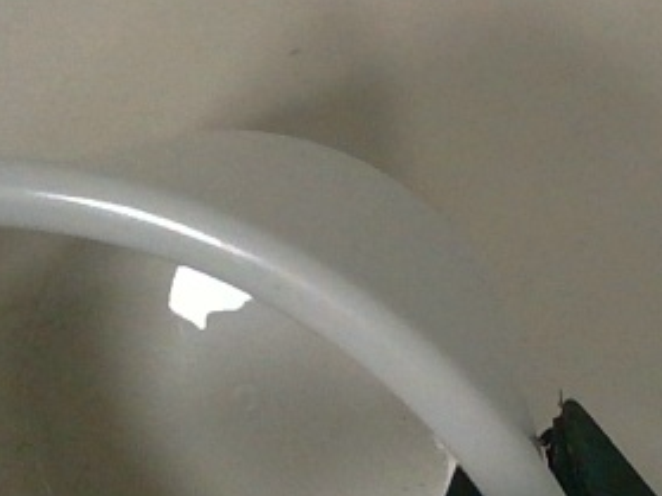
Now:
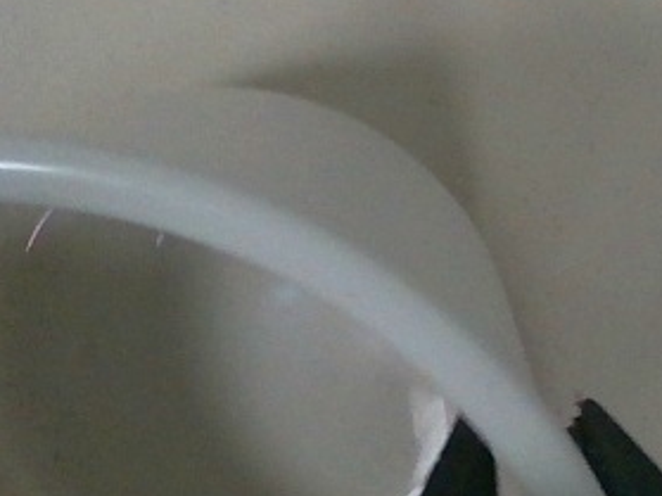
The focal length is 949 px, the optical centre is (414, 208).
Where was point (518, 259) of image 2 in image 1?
[496, 315]
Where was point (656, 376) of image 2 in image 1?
[624, 398]
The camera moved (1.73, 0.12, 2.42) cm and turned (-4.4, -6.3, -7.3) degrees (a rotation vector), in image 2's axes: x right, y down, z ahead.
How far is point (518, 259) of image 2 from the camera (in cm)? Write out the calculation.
In image 1: (496, 315)
Lens distortion: small
Without the rotation = (496, 315) rotated by (4.4, 6.3, 7.3) degrees = (592, 259)
Parallax in x = 592 − 518 = 74 px
Pixels from centre = 592 − 414 = 178 px
Depth = (focal length × move right − pixels from centre × move ahead) ÷ parallax = (949 × 1.73 − 178 × 2.42) ÷ 74 = (1641.77 − 430.76) ÷ 74 = 1211.01 ÷ 74 = 16.4 cm
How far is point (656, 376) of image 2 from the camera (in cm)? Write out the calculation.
In image 1: (624, 398)
Lens distortion: small
Without the rotation = (624, 398) rotated by (4.4, 6.3, 7.3) degrees = (711, 360)
Parallax in x = 711 − 656 = 55 px
Pixels from centre = 711 − 414 = 297 px
Depth = (focal length × move right − pixels from centre × move ahead) ÷ parallax = (949 × 1.73 − 297 × 2.42) ÷ 55 = (1641.77 − 718.74) ÷ 55 = 923.03 ÷ 55 = 16.8 cm
